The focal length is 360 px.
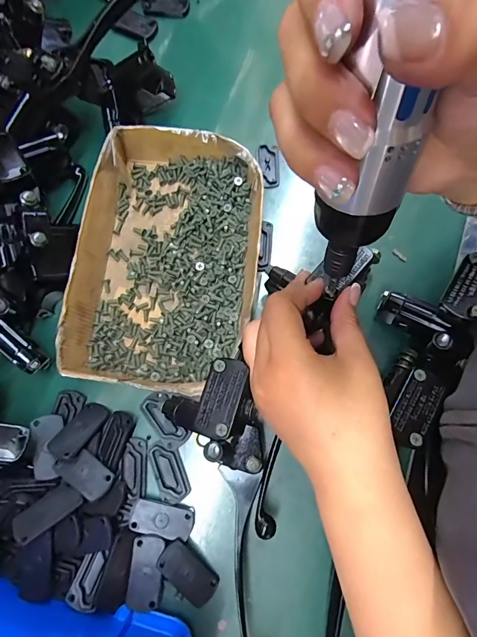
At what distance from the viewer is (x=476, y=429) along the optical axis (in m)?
0.18

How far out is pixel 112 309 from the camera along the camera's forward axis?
0.32 metres

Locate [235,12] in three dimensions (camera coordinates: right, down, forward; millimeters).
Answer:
(-4, -444, 519)

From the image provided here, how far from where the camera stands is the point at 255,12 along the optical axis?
52.2cm

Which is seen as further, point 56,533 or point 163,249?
point 163,249

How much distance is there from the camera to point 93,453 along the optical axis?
0.29 m

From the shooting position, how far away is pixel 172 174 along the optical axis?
34.4cm

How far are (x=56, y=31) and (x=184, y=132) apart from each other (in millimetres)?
176

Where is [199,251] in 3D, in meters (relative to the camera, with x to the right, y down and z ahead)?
(-0.036, -0.062, 0.329)

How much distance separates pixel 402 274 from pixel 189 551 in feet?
0.97

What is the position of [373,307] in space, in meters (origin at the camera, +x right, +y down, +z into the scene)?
(0.124, -0.010, 0.331)

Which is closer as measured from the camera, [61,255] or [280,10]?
[61,255]

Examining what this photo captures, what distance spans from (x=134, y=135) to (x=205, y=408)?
0.25 metres

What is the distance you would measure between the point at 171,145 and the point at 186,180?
0.109 feet

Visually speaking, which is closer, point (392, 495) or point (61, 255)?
point (392, 495)

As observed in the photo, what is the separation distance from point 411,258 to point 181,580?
0.33m

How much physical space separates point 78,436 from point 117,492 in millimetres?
53

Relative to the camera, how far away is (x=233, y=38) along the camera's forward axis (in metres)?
0.55

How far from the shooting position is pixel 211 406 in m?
0.24

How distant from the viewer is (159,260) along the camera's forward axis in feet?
1.07

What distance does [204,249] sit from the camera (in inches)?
12.89

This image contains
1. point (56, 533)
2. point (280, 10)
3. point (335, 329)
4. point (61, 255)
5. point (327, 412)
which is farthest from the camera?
point (280, 10)

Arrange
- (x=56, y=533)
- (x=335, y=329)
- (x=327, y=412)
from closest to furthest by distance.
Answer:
(x=327, y=412)
(x=335, y=329)
(x=56, y=533)
